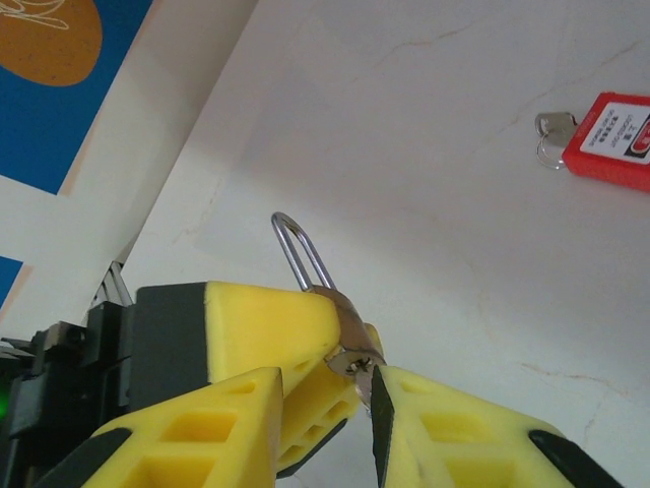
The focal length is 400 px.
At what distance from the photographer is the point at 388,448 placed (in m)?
0.075

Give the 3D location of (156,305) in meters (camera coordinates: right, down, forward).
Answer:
(-0.052, 0.019, 0.125)

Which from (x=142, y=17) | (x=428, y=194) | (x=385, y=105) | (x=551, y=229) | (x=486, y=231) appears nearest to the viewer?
(x=551, y=229)

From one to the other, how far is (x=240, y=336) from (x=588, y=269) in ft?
0.578

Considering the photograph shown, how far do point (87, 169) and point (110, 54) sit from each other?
18.3 centimetres

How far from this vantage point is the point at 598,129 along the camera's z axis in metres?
0.194

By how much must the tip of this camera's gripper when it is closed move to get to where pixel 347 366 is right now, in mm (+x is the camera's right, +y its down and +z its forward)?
(6, 4, 28)

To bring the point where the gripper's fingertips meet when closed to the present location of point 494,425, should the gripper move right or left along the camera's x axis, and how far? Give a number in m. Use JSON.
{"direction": "right", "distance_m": 0.027}

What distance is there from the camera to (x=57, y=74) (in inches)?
22.94

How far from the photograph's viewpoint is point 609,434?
6.62 inches

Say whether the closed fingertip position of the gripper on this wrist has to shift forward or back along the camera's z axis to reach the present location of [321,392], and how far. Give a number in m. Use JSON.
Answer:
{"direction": "forward", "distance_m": 0.045}

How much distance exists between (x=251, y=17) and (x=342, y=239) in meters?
0.522

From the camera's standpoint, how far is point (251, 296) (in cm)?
11.6

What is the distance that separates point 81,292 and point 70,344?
66.8 cm

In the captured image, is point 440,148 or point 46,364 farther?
point 440,148

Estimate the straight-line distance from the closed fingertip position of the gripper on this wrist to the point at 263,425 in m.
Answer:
0.026

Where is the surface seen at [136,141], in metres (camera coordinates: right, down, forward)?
(-0.315, -0.172, 0.670)

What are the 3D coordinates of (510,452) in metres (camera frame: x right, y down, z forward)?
(0.027, 0.031, 0.058)

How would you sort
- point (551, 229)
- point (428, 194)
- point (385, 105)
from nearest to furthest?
point (551, 229), point (428, 194), point (385, 105)

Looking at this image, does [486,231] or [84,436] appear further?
[486,231]

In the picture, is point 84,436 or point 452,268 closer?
point 84,436

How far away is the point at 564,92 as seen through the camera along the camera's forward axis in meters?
0.235

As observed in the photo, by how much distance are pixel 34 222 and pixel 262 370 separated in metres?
0.703

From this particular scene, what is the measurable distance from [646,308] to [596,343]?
0.025 metres

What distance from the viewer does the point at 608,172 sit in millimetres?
191

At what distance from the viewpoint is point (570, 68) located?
23.7 centimetres

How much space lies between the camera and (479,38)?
0.969ft
